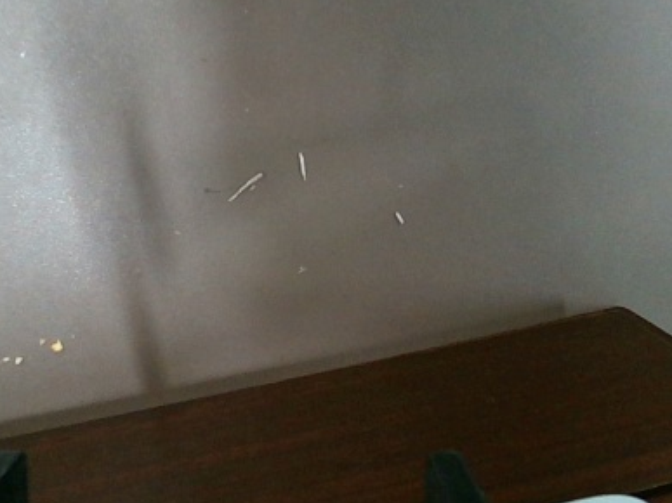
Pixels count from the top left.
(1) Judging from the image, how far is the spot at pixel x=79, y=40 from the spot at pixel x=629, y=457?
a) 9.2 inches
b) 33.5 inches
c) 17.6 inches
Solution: a) 9.2 inches
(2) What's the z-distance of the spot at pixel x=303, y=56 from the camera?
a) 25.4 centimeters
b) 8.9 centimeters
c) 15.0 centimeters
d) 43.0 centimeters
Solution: a) 25.4 centimeters
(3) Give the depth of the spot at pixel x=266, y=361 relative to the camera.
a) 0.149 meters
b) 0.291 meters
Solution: b) 0.291 meters
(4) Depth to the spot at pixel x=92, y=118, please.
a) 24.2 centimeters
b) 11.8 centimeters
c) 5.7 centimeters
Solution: a) 24.2 centimeters
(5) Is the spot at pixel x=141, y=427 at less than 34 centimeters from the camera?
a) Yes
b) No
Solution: a) Yes
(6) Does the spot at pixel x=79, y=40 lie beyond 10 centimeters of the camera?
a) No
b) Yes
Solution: b) Yes
